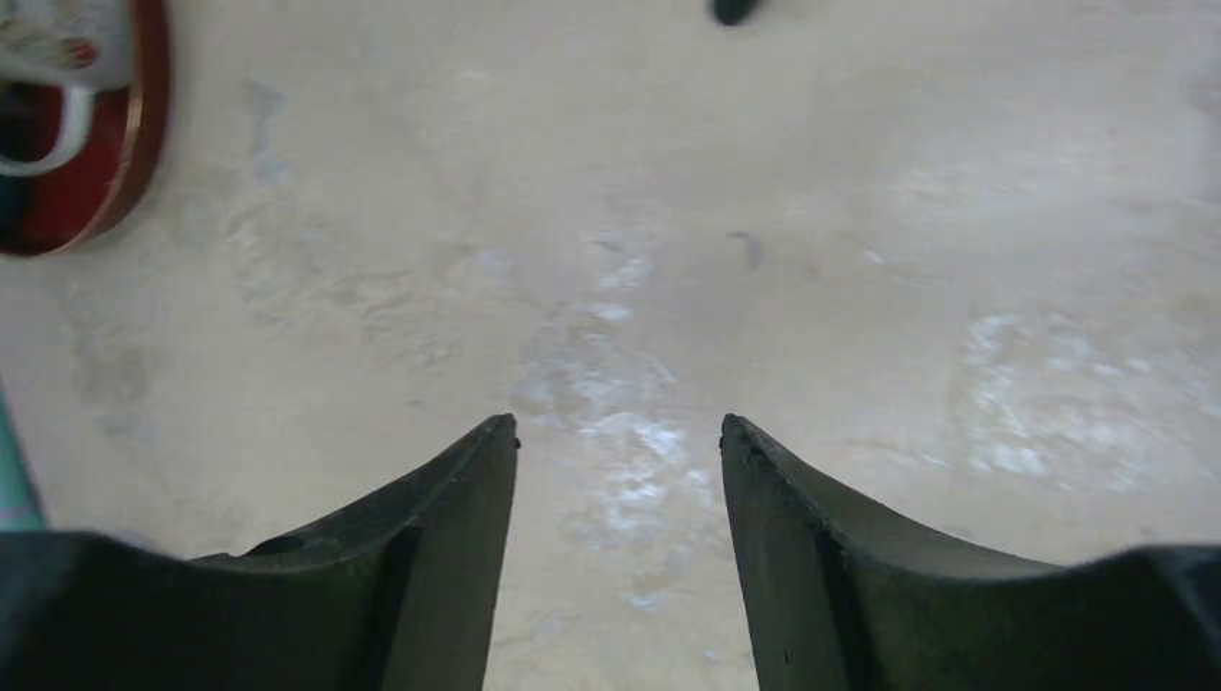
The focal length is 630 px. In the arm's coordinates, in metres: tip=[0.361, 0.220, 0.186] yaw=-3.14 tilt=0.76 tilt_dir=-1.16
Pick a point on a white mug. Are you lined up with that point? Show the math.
White mug: pixel (65, 36)
Where the gripper would land if it went straight down: (741, 364)
Offset right in the picture: about -0.354 m
Offset up in the picture: about 0.171 m
Picture right, in the arm's axes = (cos(yaw), sin(yaw)) = (cos(-3.14), sin(-3.14)) = (-1.000, -0.002)
Picture up, in the arm's axes = (-sin(yaw), cos(yaw)) = (0.002, -1.000)
Move = offset right * picture right + offset up * picture up = -0.354 * (-1.000, -0.002) + 0.171 * (0.002, -1.000) = (0.354, -0.170) m
New position = tip + move = (0.361, 0.220) + (0.354, -0.170) = (0.715, 0.050) m
Length of the move = sqrt(0.354^2 + (-0.170)^2) = 0.393 m
Lined up (within 0.02 m)? 0.393 >= 0.02, so no
